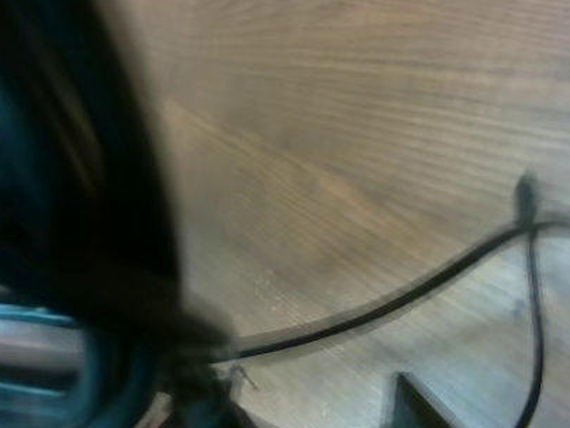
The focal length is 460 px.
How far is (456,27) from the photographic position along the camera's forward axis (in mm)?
287

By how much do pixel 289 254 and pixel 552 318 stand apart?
0.570ft

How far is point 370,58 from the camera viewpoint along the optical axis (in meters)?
0.321

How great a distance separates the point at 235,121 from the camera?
1.275 feet

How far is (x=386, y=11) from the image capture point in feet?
1.052

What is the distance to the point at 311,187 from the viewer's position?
33.0 cm

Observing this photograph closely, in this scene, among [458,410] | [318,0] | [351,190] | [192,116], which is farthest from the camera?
[192,116]

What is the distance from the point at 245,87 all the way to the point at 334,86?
3.49 inches

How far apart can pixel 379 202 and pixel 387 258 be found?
0.124ft

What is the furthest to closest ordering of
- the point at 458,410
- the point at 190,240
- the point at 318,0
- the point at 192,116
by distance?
the point at 192,116 → the point at 190,240 → the point at 318,0 → the point at 458,410

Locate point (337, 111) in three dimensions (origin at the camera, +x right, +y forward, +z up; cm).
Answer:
(3.8, 32.9, 7.3)

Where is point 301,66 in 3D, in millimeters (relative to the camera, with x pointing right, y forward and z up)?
(14, 357, 114)

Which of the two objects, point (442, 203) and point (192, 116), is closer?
point (442, 203)

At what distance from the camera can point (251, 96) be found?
384mm

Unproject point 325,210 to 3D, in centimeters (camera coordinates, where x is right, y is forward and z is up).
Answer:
(2.9, 31.9, 0.2)

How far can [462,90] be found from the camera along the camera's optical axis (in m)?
0.276

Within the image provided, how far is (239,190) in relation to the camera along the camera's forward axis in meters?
0.372

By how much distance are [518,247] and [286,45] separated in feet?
0.779

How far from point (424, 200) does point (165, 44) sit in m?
0.324

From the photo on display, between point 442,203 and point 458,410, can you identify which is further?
point 442,203

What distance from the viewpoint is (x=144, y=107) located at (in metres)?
0.470

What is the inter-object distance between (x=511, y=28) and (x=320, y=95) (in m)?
0.135
